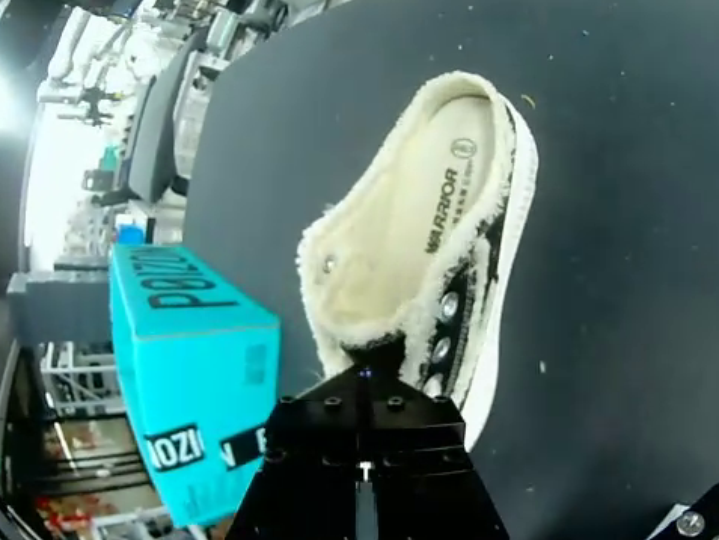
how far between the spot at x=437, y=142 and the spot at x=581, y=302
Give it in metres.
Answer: 0.123
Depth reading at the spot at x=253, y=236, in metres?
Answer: 0.369
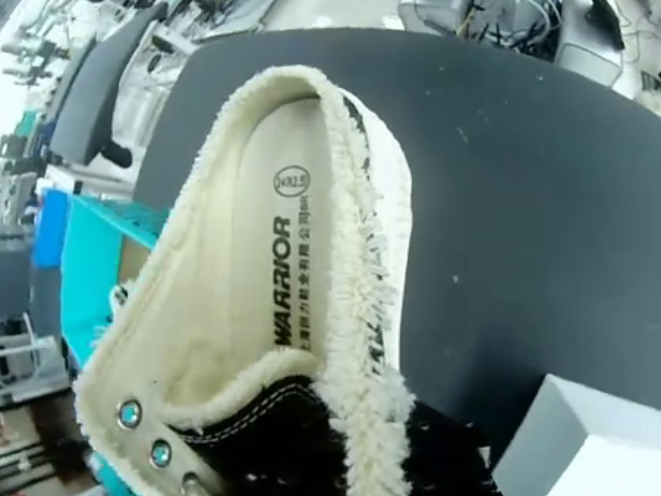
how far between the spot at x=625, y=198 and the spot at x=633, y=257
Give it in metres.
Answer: 0.068
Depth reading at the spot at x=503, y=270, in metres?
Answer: 0.285
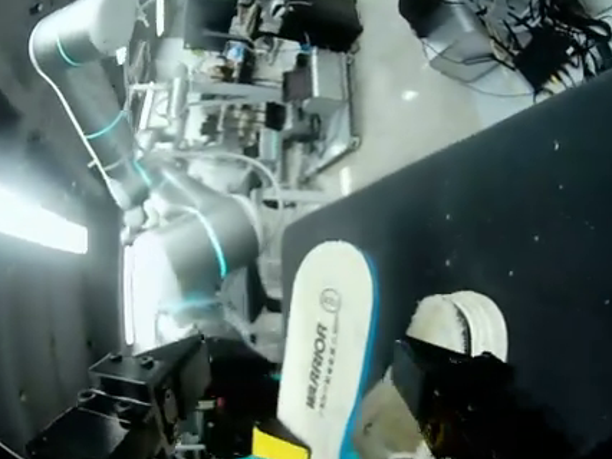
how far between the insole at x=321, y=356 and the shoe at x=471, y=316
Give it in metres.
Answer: 0.121
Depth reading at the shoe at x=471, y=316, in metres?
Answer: 0.192
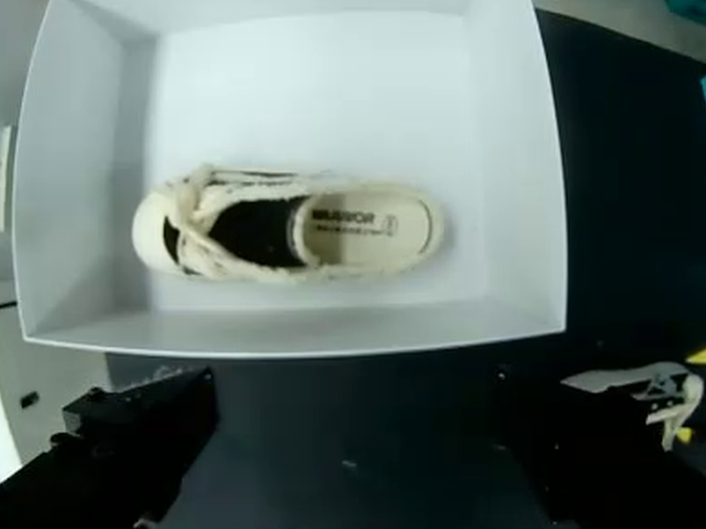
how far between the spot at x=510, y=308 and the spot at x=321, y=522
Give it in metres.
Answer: 0.314
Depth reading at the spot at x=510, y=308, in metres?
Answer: 0.283
